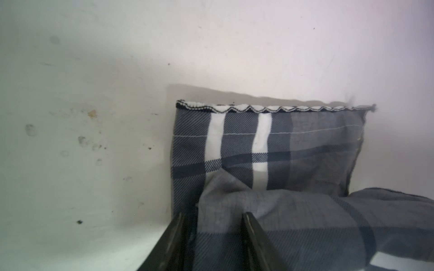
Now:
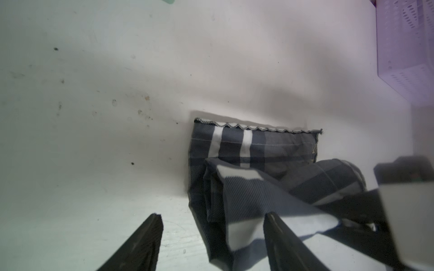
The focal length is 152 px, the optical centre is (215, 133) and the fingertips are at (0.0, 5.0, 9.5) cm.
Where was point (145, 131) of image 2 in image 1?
[96, 169]
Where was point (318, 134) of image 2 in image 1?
[368, 112]
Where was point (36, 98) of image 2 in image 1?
out of view
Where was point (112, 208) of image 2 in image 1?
out of view
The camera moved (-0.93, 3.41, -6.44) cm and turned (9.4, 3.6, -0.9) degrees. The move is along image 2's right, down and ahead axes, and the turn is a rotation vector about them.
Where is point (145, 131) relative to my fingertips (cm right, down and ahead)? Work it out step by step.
Match in image 1: (96, 169)
Lens distortion: small
Corrected for the turn = (96, 169) rotated by (-9.4, -3.6, 0.9) degrees = (72, 197)
Parallax in x = 72 - 145 = -73 px
Pixels from centre = 72 - 215 = -143 px
Depth = (focal length · move right - pixels from centre · move ahead) / parallax = (152 · (-0.93) - (-143) · (-6.44)) / (-73) = (-141.36 - 920.92) / (-73) = -1062.28 / (-73) = 14.6 cm
Right of the camera = (x - centre x) · depth / focal length = (145 - 215) · 14.6 / 152 = -6.7 cm
Down from the camera = (y - centre y) · depth / focal length = (131 - 133) · 14.6 / 152 = -0.2 cm
Offset = (right, down, depth) - fingertips = (-6.7, -0.2, 14.6) - (0.0, 5.0, 9.5) = (-6.7, -5.2, 5.1) cm
Would closing now pinch that exact spot? no
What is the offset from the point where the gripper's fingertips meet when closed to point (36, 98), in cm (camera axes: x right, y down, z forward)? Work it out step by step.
Match in image 1: out of view, so can't triangulate
Estimated depth ≈ 11.3 cm
Right of the camera = (x - centre x) · depth / focal length = (36 - 215) · 11.3 / 152 = -13.3 cm
Down from the camera = (y - centre y) · depth / focal length = (98 - 133) · 11.3 / 152 = -2.6 cm
Offset = (right, down, depth) - fingertips = (-13.3, -2.6, 11.3) - (0.0, 5.0, 9.5) = (-13.3, -7.6, 1.8) cm
Would closing now pinch that exact spot? no
